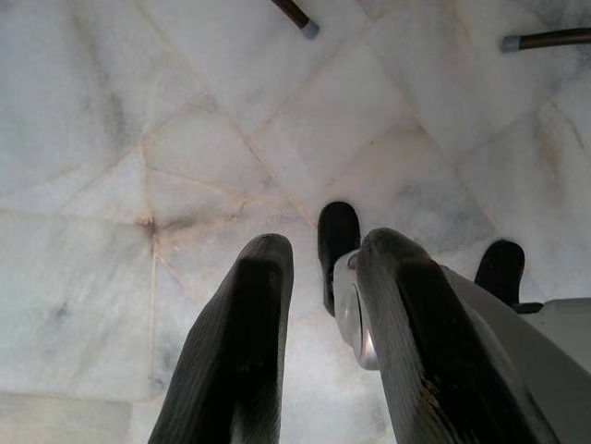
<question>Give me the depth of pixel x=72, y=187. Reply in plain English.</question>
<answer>Looking through the camera, pixel x=72, y=187 is about 26.0 inches away.</answer>
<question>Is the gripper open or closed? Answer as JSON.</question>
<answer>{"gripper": "open"}</answer>
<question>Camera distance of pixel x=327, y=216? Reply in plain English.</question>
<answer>The distance between the camera and pixel x=327, y=216 comes out to 25.6 inches.</answer>
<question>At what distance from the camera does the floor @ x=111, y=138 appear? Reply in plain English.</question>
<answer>The picture puts the floor @ x=111, y=138 at a depth of 25.8 inches.</answer>
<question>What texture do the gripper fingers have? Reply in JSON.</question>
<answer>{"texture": "ridged"}</answer>
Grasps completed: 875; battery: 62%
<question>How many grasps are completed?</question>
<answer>875 grasps</answer>
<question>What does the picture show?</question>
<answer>A gripper with two dark fingers points down at a pale marble-like floor, with black rounded feet and brown tubular legs with grey tips nearby.</answer>
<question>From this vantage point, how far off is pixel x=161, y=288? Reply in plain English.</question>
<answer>Along the camera's viewing axis, pixel x=161, y=288 is 26.4 inches out.</answer>
